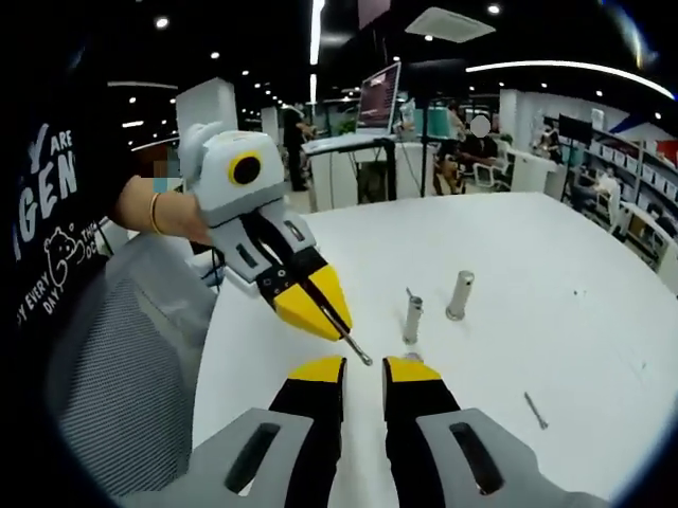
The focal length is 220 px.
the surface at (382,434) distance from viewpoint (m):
0.151
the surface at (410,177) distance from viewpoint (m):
1.912
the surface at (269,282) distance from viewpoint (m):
0.144
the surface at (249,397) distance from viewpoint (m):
0.183
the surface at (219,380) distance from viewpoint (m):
0.195
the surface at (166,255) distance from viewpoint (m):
0.257
